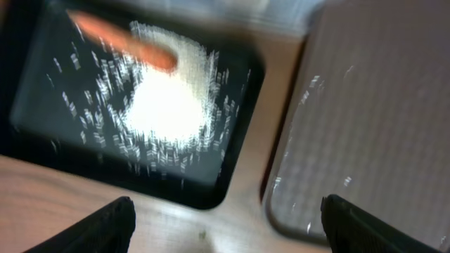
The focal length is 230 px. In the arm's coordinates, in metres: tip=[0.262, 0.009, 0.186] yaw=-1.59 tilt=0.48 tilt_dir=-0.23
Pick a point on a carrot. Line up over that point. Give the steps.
Carrot: pixel (97, 29)
Going straight down, the gripper lands at: (209, 155)
Offset right in the image ≈ -0.125 m
Offset up in the image ≈ 0.142 m
Image right, in the arm's axes = (cos(yaw), sin(yaw)) = (cos(-1.59), sin(-1.59)) = (-0.019, -1.000)
Image up, in the arm's axes = (-sin(yaw), cos(yaw)) = (1.000, -0.019)
Move = offset right * image right + offset up * image up = -0.125 * (-0.019, -1.000) + 0.142 * (1.000, -0.019) = (0.144, 0.122) m
Target = tip + move = (0.262, 0.009) + (0.144, 0.122) = (0.406, 0.131) m
Distance to move = sqrt(0.144^2 + 0.122^2) = 0.189 m
Already lined up (within 0.02 m)? 0.189 >= 0.02, so no
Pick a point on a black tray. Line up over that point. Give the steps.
Black tray: pixel (39, 127)
Going straight down, the gripper lands at: (209, 155)
Offset right in the image ≈ -0.199 m
Offset up in the image ≈ 0.033 m
Image right, in the arm's axes = (cos(yaw), sin(yaw)) = (cos(-1.59), sin(-1.59)) = (-0.019, -1.000)
Image up, in the arm's axes = (-sin(yaw), cos(yaw)) = (1.000, -0.019)
Move = offset right * image right + offset up * image up = -0.199 * (-0.019, -1.000) + 0.033 * (1.000, -0.019) = (0.037, 0.198) m
Target = tip + move = (0.262, 0.009) + (0.037, 0.198) = (0.299, 0.207) m
Distance to move = sqrt(0.037^2 + 0.198^2) = 0.201 m
Already lined up (within 0.02 m)? 0.201 >= 0.02, so no
